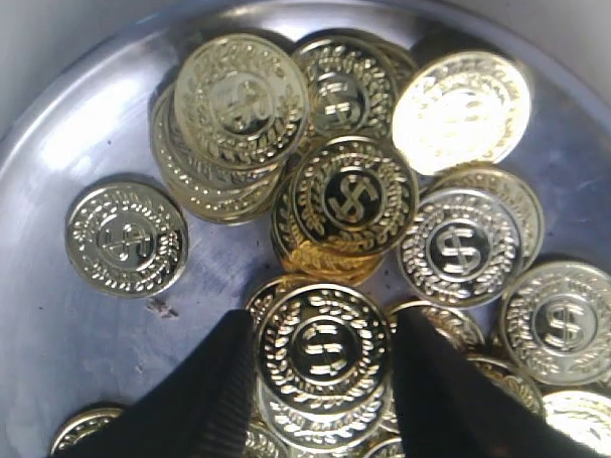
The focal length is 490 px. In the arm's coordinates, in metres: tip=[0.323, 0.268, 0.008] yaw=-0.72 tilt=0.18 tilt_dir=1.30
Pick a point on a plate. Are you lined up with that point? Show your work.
Plate: at (79, 346)
Going straight down, the gripper lands at: (327, 348)
Gap right in the picture: about -0.075 m
Gap up in the picture: about -0.014 m
Picture right, in the arm's axes = (cos(yaw), sin(yaw)) = (cos(-0.72), sin(-0.72)) = (0.752, -0.659)
Picture up, in the arm's axes = (-sin(yaw), cos(yaw)) = (0.659, 0.752)
Move = gap right * picture right + gap up * picture up = -0.075 * (0.752, -0.659) + (-0.014) * (0.659, 0.752) = (-0.066, 0.039) m
Target = tip + move = (0.323, 0.268) + (-0.066, 0.039) = (0.257, 0.307) m
Length of the move = sqrt((-0.066)^2 + 0.039^2) = 0.077 m
Lined up (within 0.02 m)? 0.077 >= 0.02, so no
